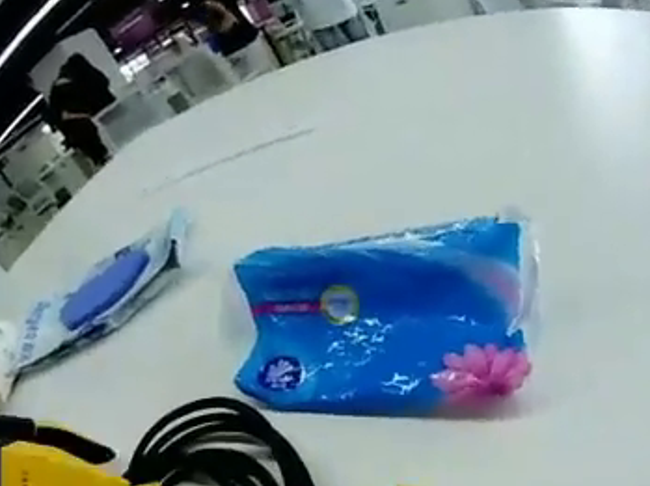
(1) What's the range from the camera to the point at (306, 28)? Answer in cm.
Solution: 241.9 cm
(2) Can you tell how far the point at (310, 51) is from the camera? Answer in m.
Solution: 2.603 m
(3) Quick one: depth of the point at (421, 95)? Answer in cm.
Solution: 41.3 cm
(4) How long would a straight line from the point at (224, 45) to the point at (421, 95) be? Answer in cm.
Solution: 249.5 cm
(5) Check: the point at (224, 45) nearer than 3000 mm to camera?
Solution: Yes
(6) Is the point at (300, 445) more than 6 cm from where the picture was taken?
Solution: Yes
